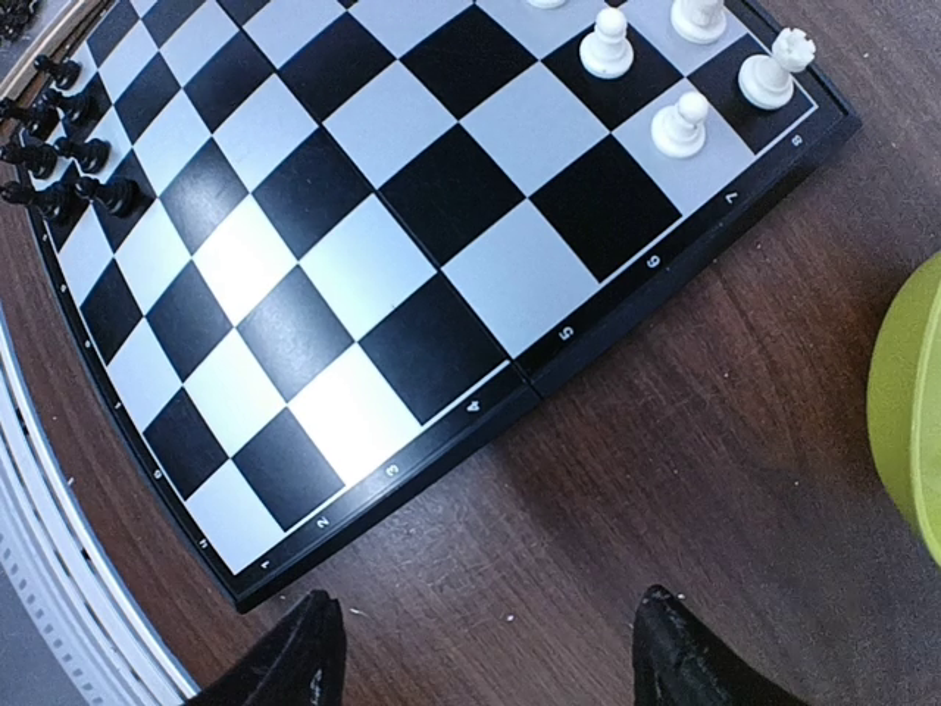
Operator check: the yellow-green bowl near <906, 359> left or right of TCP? Right.
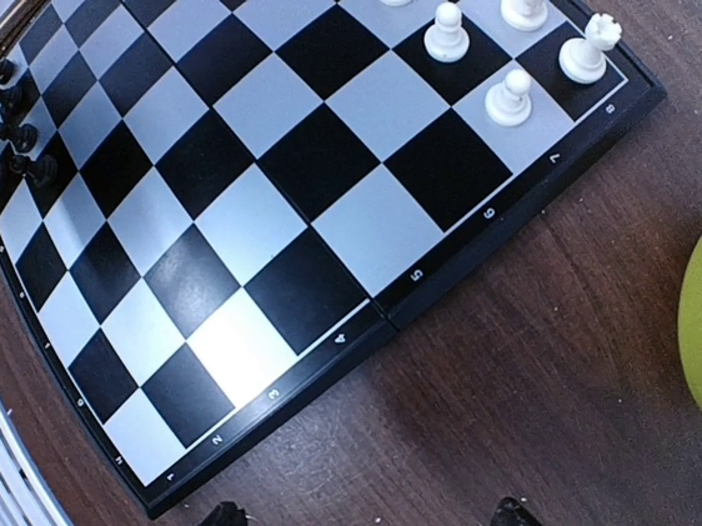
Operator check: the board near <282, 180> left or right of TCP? Left.
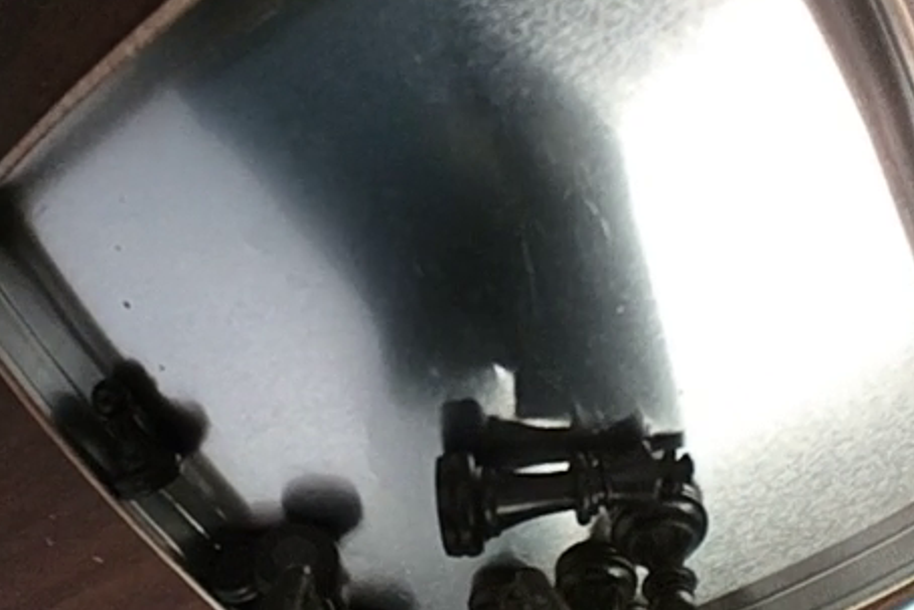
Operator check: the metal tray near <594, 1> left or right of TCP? Right.
